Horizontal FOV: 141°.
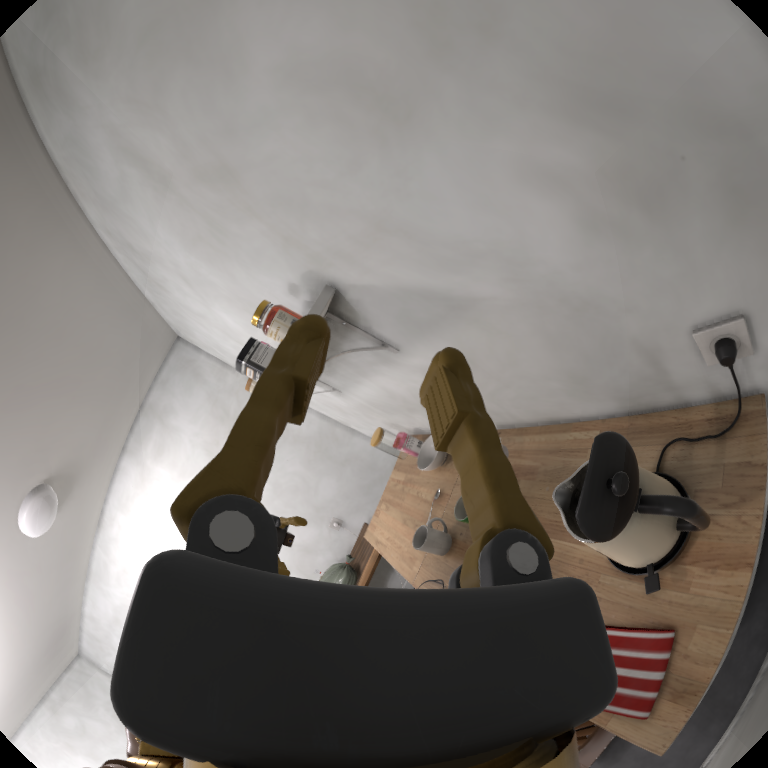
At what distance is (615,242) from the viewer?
0.785 ft

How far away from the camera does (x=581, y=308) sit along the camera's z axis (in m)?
0.350

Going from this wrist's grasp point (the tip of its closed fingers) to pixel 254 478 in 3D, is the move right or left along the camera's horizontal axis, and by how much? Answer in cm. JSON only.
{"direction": "left", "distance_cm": 2.7}

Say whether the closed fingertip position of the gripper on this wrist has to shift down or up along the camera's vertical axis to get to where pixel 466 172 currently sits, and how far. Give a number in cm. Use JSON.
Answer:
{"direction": "up", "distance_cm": 20.3}

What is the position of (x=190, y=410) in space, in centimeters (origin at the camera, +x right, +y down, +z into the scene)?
(-135.7, 18.6, 189.4)

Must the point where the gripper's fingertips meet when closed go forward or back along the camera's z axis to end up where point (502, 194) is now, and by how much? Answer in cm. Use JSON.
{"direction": "forward", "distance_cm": 12.7}

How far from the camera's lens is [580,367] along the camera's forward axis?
46.5 cm

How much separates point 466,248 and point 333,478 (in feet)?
6.694

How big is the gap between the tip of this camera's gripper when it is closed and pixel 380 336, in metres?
0.565

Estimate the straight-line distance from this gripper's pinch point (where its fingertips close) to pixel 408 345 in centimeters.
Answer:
54.9

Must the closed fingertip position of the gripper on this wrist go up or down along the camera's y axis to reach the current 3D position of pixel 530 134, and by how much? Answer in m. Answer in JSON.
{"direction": "up", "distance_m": 0.207}

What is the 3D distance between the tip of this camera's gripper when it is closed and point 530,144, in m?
0.250

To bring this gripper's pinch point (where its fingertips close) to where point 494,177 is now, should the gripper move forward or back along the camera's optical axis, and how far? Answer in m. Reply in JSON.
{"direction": "forward", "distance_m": 0.113}

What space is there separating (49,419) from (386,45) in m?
1.709

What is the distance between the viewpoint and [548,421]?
0.723 meters

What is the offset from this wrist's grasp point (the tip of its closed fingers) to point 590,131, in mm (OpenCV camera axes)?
(173, -198, 20)

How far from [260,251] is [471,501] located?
0.606m

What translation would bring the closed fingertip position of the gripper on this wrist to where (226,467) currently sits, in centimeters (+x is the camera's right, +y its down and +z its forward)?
(-3.3, 2.9, -7.2)

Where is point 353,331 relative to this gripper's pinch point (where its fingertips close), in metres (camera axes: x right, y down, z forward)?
(-0.069, -0.114, 0.589)

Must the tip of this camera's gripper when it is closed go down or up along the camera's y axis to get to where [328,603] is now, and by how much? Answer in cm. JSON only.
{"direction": "down", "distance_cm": 4.1}
